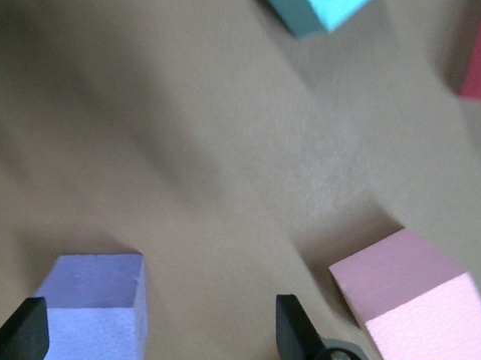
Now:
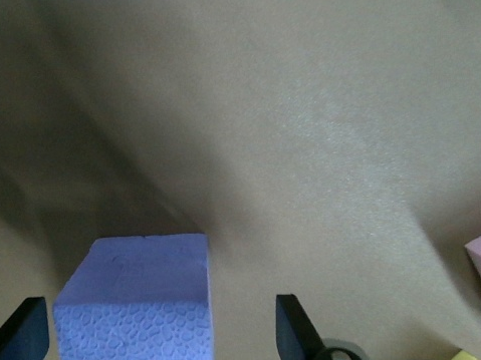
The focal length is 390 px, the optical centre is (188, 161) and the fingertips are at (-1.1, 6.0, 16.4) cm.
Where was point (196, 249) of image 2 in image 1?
[133, 267]
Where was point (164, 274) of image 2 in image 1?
[105, 287]
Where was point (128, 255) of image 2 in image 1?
[82, 270]
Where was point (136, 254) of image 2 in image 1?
[88, 269]
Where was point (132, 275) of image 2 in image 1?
[83, 286]
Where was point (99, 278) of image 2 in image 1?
[60, 288]
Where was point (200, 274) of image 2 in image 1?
[130, 288]
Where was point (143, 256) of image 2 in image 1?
[93, 271]
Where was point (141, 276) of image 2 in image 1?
[90, 287]
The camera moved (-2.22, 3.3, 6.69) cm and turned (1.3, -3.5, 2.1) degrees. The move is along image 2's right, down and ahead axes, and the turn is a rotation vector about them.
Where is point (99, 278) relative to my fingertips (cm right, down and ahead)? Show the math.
Match in image 1: (60, 288)
Lens distortion: small
Without the rotation = (60, 288) rotated by (-1.3, 3.5, -2.1) degrees = (90, 300)
Parallax in y = 300 - 278 = 22 px
Pixels from centre = 300 - 161 = 139 px
Depth = (focal length * move down - pixels from centre * move ahead) / parallax = (390 * 3.3 - 139 * 6.69) / 22 = (1287 - 929.91) / 22 = 357.09 / 22 = 16.2 cm
Right of the camera = (x - centre x) * depth / focal length = (99 - 188) * 16.2 / 390 = -3.7 cm
Down from the camera = (y - centre y) * depth / focal length = (278 - 161) * 16.2 / 390 = 4.9 cm
From the fingertips = (right, down, depth) - fingertips = (-3.7, 4.9, 16.2) - (-1.1, 6.0, 16.4) = (-2.6, -1.1, -0.2) cm
If I closed now, would that point be between the fingertips? maybe
